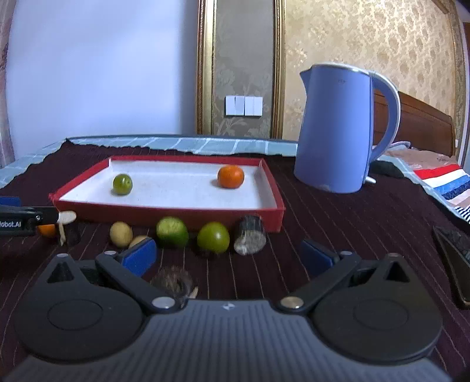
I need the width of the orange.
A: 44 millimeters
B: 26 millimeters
A
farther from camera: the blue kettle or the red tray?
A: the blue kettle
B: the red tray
A
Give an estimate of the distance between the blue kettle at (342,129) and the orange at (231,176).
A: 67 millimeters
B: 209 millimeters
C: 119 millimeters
B
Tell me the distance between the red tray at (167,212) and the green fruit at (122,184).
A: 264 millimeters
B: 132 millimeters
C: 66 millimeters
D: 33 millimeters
B
